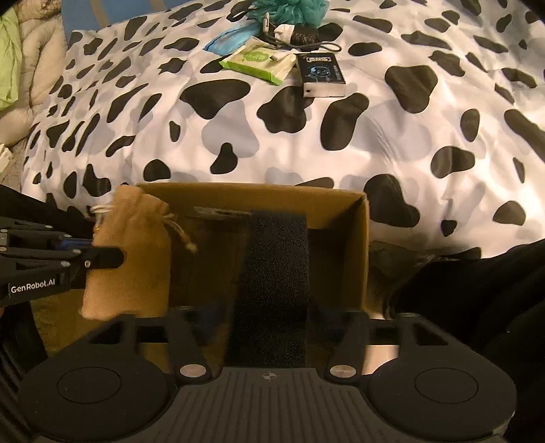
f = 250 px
Is pixel (375, 85) nearer the camera than the black foam block located at (274, 283) is? (Y/N) N
Depth estimate for pixel (361, 180), please. No need to be exact. 25 cm
Relative to the camera, is the open cardboard box located at (358, 245) nearer than the small dark box located at (322, 75)? (Y/N) Y
